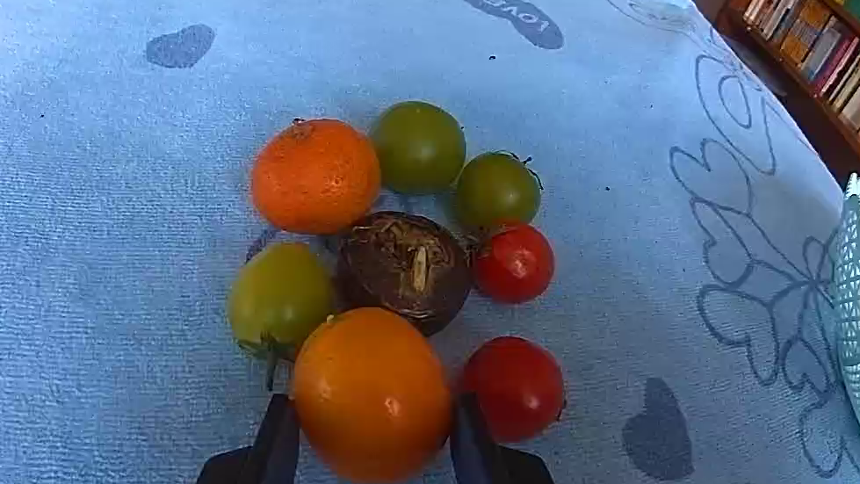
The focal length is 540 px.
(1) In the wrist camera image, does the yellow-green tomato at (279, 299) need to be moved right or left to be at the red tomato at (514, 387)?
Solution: Right
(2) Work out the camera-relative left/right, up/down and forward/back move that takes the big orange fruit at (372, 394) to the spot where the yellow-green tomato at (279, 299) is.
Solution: Left: 0.9in / up: 0.7in / forward: 0.8in
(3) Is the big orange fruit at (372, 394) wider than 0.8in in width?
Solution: Yes
